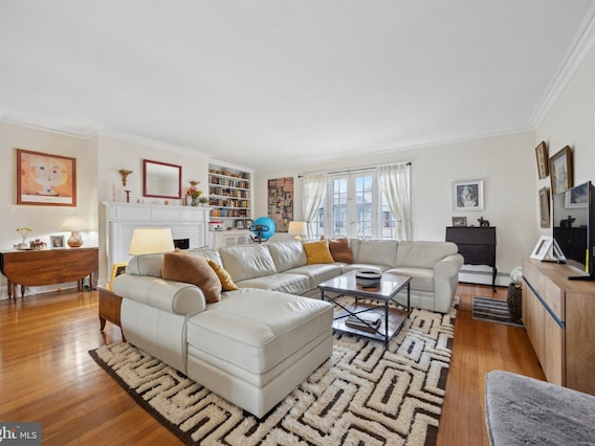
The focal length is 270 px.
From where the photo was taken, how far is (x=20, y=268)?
3.64 metres

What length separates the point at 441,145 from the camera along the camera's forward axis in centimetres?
472

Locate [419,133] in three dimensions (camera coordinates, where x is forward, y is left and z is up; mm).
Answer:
(4332, -2013, 1475)

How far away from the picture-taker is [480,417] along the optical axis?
143cm

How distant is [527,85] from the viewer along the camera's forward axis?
2.82 meters

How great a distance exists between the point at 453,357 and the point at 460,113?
121 inches

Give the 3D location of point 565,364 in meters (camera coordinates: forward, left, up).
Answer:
(1.38, -1.43, -0.76)

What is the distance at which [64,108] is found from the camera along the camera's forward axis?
3454 millimetres

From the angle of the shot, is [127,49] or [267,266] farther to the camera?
[267,266]

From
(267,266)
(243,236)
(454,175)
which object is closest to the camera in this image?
(267,266)

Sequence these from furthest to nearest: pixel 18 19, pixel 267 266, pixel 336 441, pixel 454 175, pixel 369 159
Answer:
1. pixel 369 159
2. pixel 454 175
3. pixel 267 266
4. pixel 18 19
5. pixel 336 441

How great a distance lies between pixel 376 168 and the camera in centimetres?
534

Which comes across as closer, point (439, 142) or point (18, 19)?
point (18, 19)

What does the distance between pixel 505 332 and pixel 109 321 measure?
3868 mm

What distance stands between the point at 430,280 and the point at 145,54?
3.67m

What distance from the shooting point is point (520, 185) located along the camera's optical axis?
4.09 metres

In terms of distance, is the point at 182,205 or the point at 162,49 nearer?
the point at 162,49

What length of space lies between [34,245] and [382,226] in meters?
5.71

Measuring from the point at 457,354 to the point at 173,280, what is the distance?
2.32 m

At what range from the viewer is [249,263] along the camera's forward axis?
315 centimetres

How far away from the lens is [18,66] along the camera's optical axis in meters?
2.54

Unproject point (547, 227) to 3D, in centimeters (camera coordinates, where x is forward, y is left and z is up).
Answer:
(340, -327, -6)

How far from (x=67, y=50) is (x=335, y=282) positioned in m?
3.15
